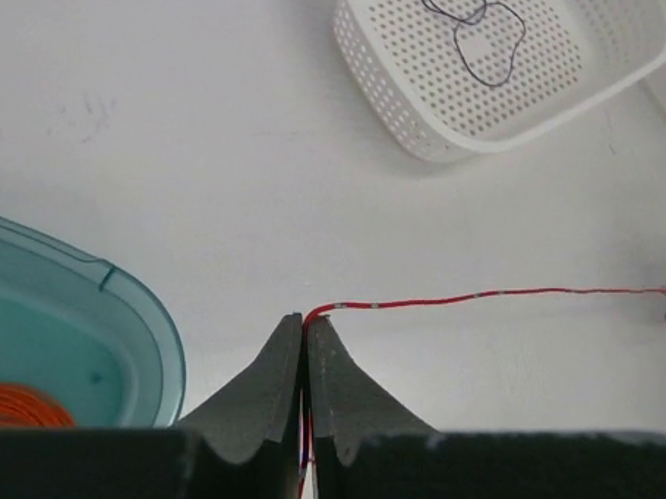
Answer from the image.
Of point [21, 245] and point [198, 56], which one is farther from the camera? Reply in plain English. My answer is point [198, 56].
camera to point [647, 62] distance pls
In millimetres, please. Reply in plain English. Around 592mm.
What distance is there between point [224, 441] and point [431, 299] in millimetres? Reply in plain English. Around 466mm.
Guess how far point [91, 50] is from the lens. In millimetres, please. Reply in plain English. About 483mm from the camera.
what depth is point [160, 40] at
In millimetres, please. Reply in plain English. Close to 506mm.
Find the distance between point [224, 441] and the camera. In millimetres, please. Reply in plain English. 69mm, roughly.
